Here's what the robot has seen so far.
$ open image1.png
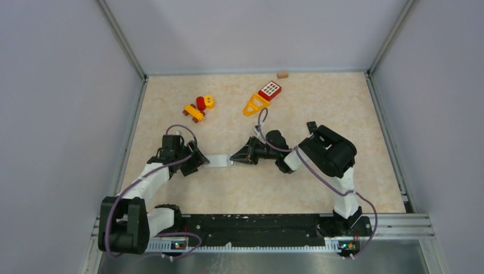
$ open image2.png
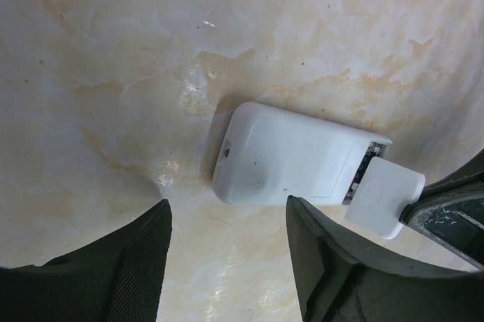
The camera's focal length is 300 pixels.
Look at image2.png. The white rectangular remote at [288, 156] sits 0.040 meters from the gripper's fingertips.
